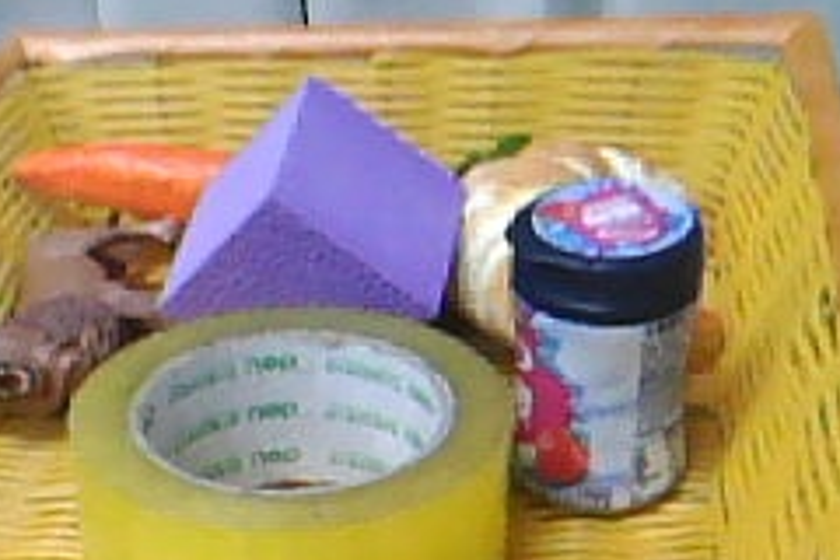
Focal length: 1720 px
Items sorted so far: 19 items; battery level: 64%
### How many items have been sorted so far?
19 items

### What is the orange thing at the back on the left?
A carrot, possibly a toy

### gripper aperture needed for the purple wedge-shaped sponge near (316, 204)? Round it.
about 3 inches

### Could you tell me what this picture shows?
A yellow woven basket holds a roll of tape, a purple foam-like block, a small jar with a dark lid, an orange carrot, a brown toy animal and a bread-like item.

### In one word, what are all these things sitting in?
Basket

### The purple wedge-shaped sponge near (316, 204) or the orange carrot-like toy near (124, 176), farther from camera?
the orange carrot-like toy

